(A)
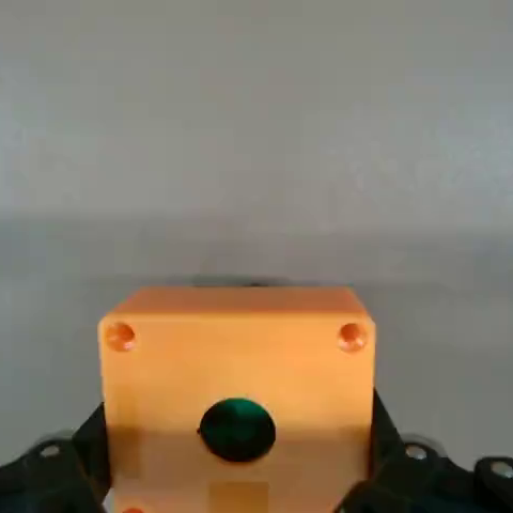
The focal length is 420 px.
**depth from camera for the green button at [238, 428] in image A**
12.2 centimeters

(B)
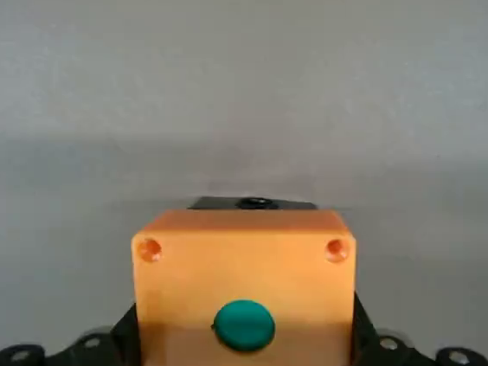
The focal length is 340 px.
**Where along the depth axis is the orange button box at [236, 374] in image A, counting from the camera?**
11.9 centimeters

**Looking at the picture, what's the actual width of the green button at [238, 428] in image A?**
2.3 centimeters

